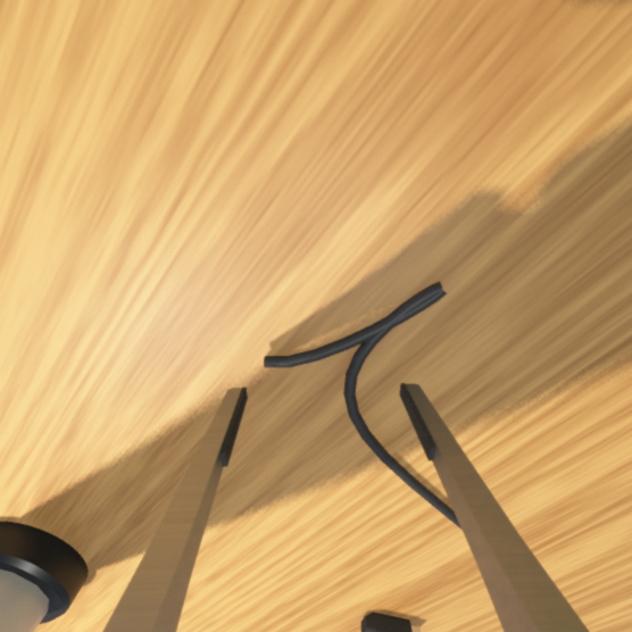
### depth from camera for the plug at <387, 625>
(Unit: meters)
0.221

### Which is further off, the point at <440, 574> or the point at <384, 206>?
point at <440, 574>

### For this image, determine the depth of the point at <539, 198>. (Unit: meters)
0.109

### Which has more distance from the camera: the point at <452, 541> or the point at <89, 154>?
point at <452, 541>

### Give me the range from the camera to the point at <274, 176>. (Unit: meters)
0.110

